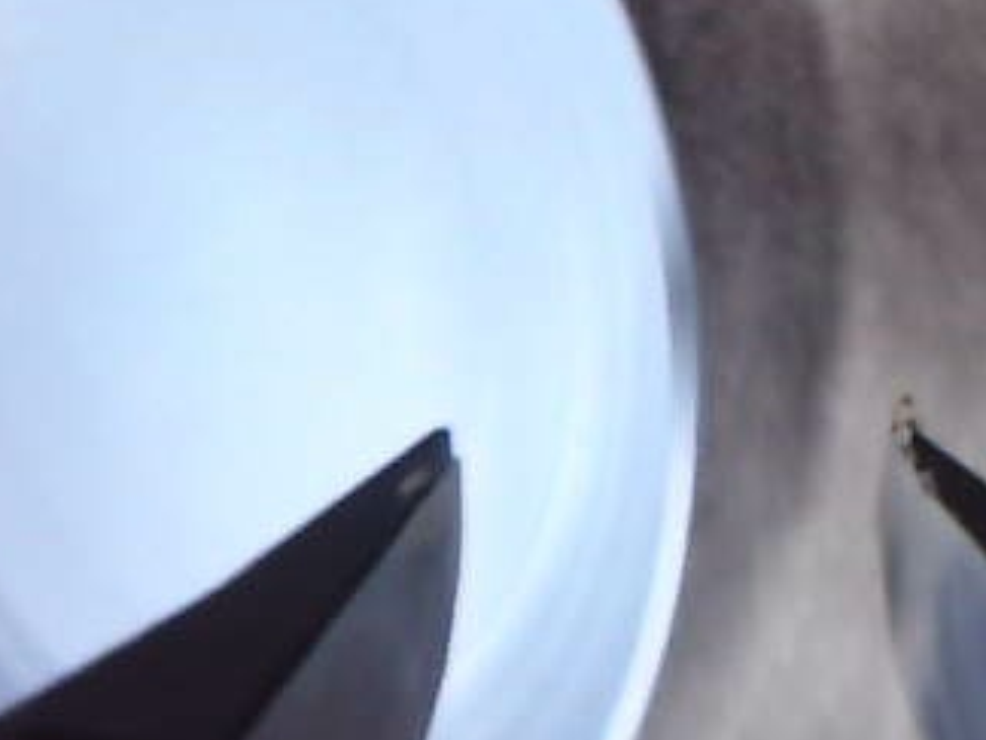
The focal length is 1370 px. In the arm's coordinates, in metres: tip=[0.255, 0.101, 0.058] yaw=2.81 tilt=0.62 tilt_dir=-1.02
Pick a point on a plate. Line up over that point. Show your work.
Plate: pixel (178, 141)
Spot straight below the gripper: (877, 448)
Gap right in the image: about -0.111 m
Gap up in the image: about 0.039 m
Image right, in the arm's axes = (cos(yaw), sin(yaw)) = (cos(2.81), sin(2.81)) = (-0.946, 0.326)
Image up, in the arm's axes = (-sin(yaw), cos(yaw)) = (-0.326, -0.946)
Move = gap right * image right + gap up * image up = -0.111 * (-0.946, 0.326) + 0.039 * (-0.326, -0.946) = (0.092, -0.073) m
Target = tip + move = (0.255, 0.101) + (0.092, -0.073) = (0.347, 0.028) m
Distance to move = sqrt(0.092^2 + (-0.073)^2) = 0.117 m
Lined up already (within 0.02 m)? 0.117 >= 0.02, so no
